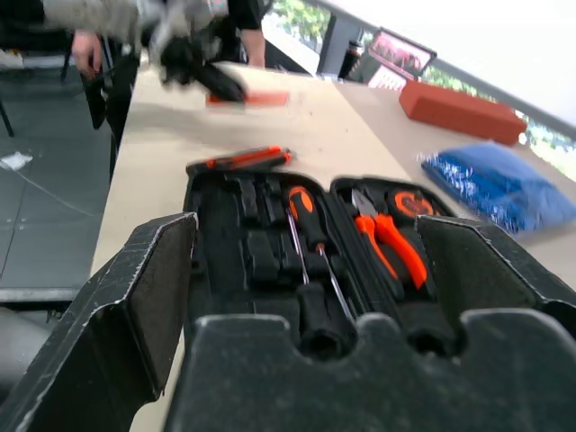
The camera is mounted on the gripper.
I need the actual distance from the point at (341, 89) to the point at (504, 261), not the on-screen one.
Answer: I'd say 74.4cm.
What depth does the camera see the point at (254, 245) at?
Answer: Approximately 29.2cm.
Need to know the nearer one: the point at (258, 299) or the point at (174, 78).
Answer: The point at (258, 299), it seems.
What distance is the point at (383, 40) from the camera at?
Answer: The depth is 113.6cm.
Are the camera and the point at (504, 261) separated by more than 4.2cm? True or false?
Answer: True.
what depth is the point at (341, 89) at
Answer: I'd estimate 75.5cm.
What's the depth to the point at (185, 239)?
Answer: The point at (185, 239) sits about 9.2cm away.
